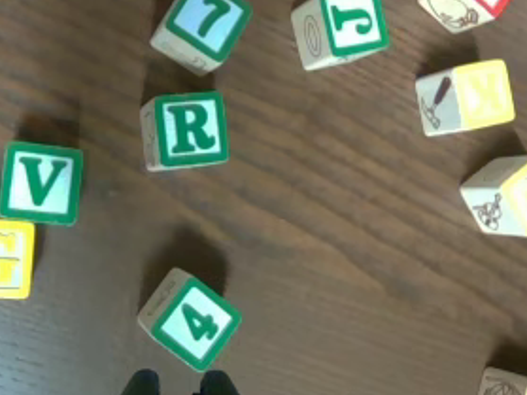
**Question:** Does the green-framed cube located at (42, 167) have to move left or right to be centred horizontally in the picture?
**Answer:** Right.

**Question:** Would the green-framed cube located at (42, 167) be too wide for fingers opened to 0.6 inches?
**Answer:** Yes.

